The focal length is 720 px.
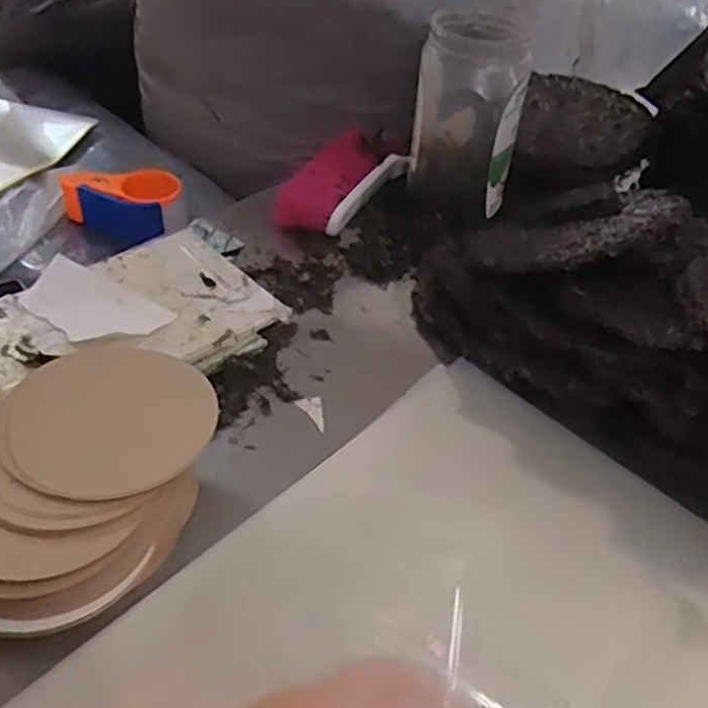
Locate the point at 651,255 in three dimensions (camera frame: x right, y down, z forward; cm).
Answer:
(24.6, -8.2, 59.4)

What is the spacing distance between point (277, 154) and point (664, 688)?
0.838 meters

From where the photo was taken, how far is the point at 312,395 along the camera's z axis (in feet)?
2.110

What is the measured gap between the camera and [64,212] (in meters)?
0.952

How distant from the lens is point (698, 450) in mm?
579

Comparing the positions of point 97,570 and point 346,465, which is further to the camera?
point 346,465

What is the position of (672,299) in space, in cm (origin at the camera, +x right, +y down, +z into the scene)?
(25.4, -4.3, 57.0)

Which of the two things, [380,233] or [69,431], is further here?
[380,233]

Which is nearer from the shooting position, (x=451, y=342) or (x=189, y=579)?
(x=189, y=579)

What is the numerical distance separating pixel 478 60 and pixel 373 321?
0.307 meters

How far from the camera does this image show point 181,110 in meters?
1.125

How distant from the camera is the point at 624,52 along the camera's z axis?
3.811ft

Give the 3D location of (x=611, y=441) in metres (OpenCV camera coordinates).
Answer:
(0.228, 0.077, 0.634)

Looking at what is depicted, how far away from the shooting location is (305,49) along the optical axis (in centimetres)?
94.3

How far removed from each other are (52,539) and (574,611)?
34.4 centimetres

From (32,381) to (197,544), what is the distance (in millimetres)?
171

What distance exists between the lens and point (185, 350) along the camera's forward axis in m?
0.638

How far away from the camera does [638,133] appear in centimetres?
92.5

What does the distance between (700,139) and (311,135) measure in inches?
19.96

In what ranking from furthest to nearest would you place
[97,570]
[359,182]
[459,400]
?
[359,182] → [459,400] → [97,570]

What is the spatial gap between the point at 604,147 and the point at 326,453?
568 mm

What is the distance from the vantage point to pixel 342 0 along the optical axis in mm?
884

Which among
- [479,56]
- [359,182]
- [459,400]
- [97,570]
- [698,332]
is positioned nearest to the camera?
[97,570]
